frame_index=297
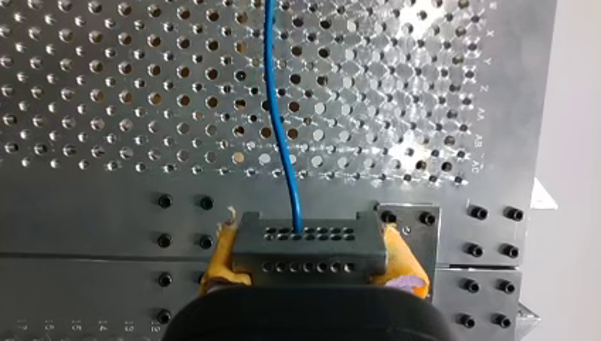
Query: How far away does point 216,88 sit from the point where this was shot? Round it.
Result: The estimated depth of point 216,88 from the camera is 31 centimetres.
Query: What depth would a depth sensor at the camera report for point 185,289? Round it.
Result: From where the picture was taken, point 185,289 is about 33 centimetres away.
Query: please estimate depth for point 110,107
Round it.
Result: Seen from the camera, point 110,107 lies at a depth of 31 centimetres.
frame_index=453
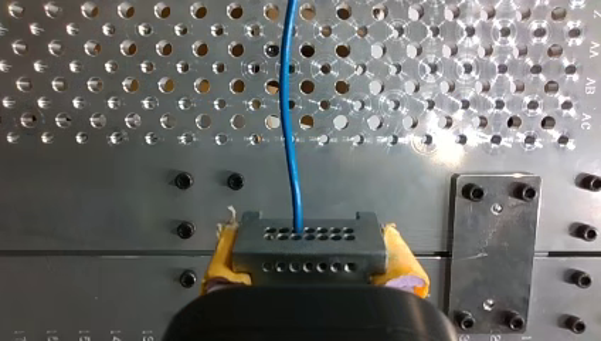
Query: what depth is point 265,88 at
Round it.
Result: The camera is separated from point 265,88 by 24 centimetres.
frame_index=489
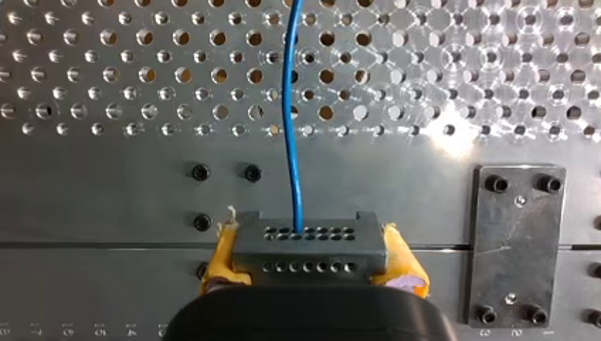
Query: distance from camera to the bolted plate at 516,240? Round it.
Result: Looking through the camera, the bolted plate at 516,240 is about 25 centimetres away.
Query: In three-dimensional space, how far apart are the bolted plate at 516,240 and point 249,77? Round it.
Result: The real-world distance between the bolted plate at 516,240 and point 249,77 is approximately 18 centimetres.
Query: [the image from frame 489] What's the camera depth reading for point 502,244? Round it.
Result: The photo places point 502,244 at a depth of 25 centimetres.
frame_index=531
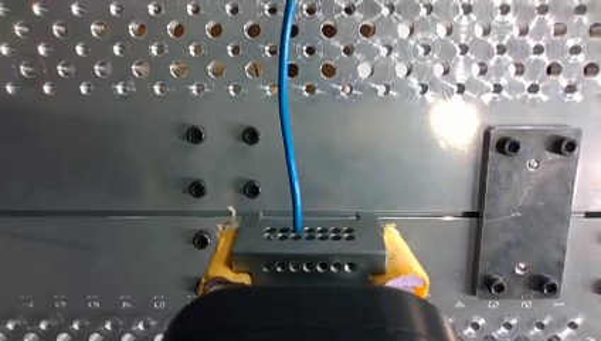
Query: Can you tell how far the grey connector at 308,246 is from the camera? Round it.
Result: The grey connector at 308,246 appears at a camera distance of 11 centimetres.
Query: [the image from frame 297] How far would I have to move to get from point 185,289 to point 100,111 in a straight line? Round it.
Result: Straight-line distance, point 185,289 to point 100,111: 15 centimetres.
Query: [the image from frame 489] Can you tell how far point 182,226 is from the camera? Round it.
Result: The camera sees point 182,226 at a depth of 25 centimetres.
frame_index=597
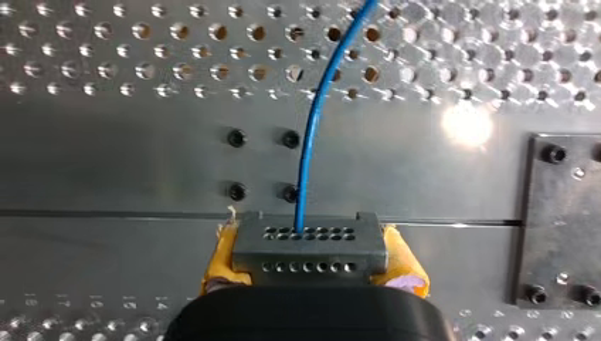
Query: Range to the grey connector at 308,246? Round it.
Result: Seen from the camera, the grey connector at 308,246 lies at a depth of 11 centimetres.
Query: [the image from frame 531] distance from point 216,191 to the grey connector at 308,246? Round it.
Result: Between point 216,191 and the grey connector at 308,246, the distance is 14 centimetres.
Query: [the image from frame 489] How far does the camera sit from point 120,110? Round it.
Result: The distance from the camera to point 120,110 comes out to 24 centimetres.
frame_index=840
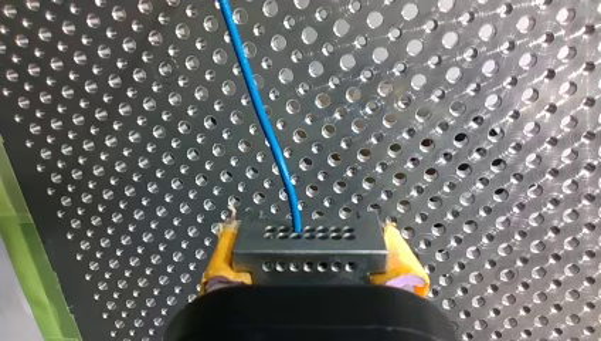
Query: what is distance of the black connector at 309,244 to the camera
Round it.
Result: Measured from the camera, the black connector at 309,244 is 11 centimetres away.
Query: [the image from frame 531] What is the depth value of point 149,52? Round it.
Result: Point 149,52 appears at a camera distance of 23 centimetres.
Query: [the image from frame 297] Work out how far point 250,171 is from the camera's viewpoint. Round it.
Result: From where the picture was taken, point 250,171 is about 32 centimetres away.
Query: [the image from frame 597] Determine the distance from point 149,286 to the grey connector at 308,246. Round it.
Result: The direct distance between point 149,286 and the grey connector at 308,246 works out to 17 centimetres.
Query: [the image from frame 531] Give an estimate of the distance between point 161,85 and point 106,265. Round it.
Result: The real-world distance between point 161,85 and point 106,265 is approximately 11 centimetres.
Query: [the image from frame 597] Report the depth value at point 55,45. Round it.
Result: The distance from the camera to point 55,45 is 23 centimetres.
